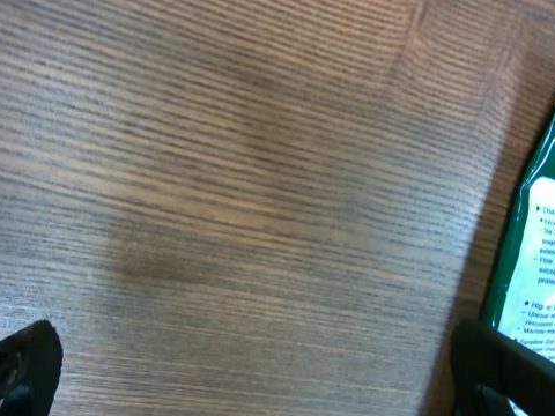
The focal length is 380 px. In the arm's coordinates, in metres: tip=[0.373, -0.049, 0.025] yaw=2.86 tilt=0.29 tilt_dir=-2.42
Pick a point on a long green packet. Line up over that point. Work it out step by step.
Long green packet: at (554, 307)
Going straight down, the gripper lands at: (236, 282)
Error right in the image ≈ 0.120 m
Error up in the image ≈ -0.012 m
Image right, in the arm's axes = (cos(yaw), sin(yaw)) = (cos(2.86), sin(2.86)) = (-0.961, 0.278)
Image up, in the arm's axes = (-sin(yaw), cos(yaw)) = (-0.278, -0.961)
Move = error right × image right + error up × image up = 0.120 × (-0.961, 0.278) + (-0.012) × (-0.278, -0.961) = (-0.112, 0.045) m
New position = tip + move = (0.373, -0.049) + (-0.112, 0.045) = (0.261, -0.004) m
Length of the move = √((-0.112)² + 0.045²) = 0.121 m
Already lined up (within 0.02 m)? 0.121 ≥ 0.02, so no
